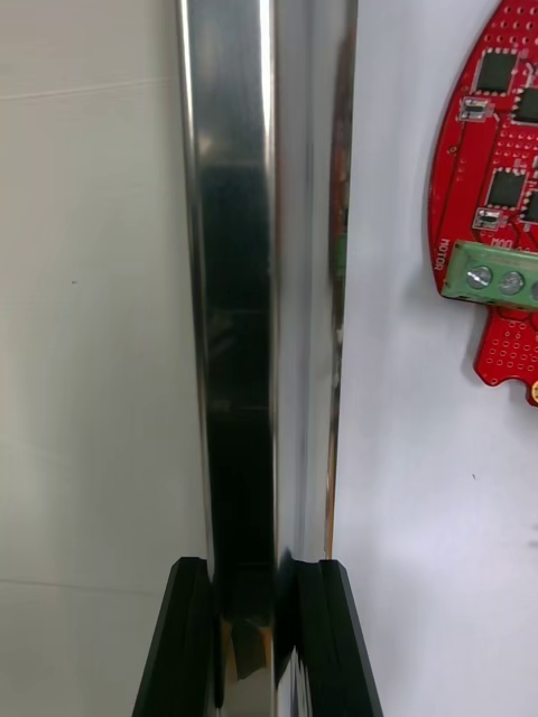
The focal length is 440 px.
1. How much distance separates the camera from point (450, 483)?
10.8 cm.
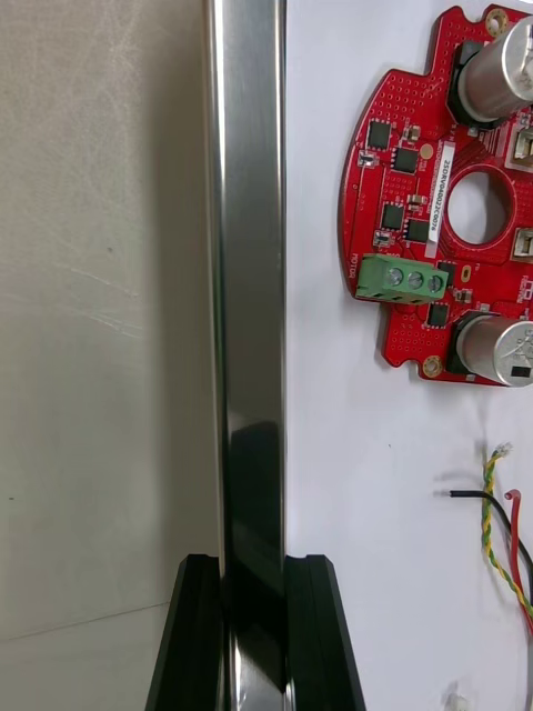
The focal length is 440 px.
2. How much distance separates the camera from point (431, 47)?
12.4 cm.
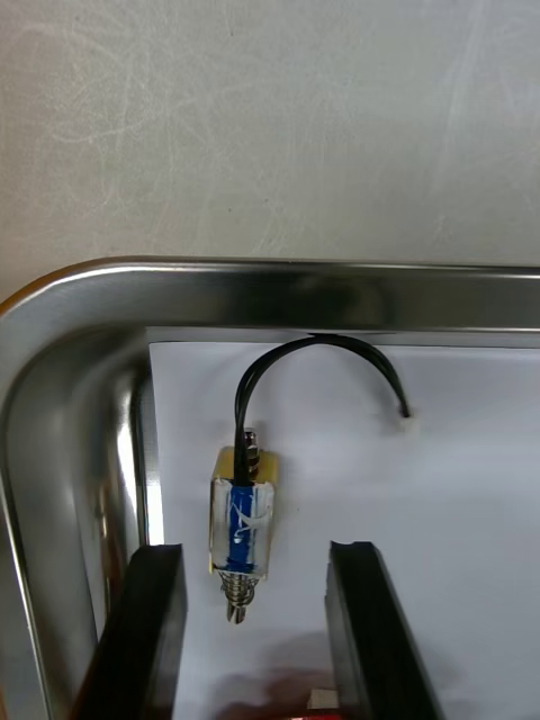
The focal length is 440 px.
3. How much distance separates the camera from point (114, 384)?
10.4 cm.
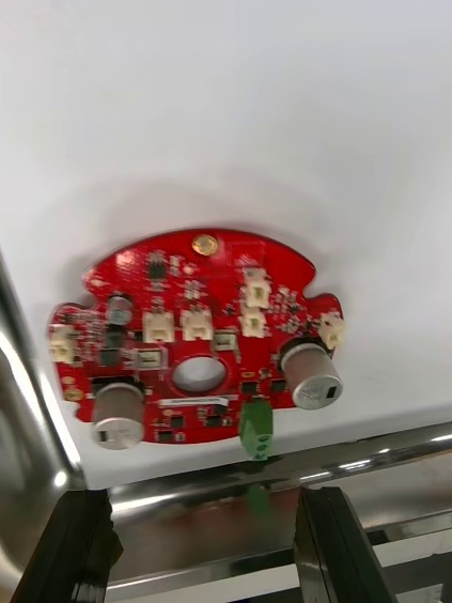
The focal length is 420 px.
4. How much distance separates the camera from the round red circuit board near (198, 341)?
13.1 cm.
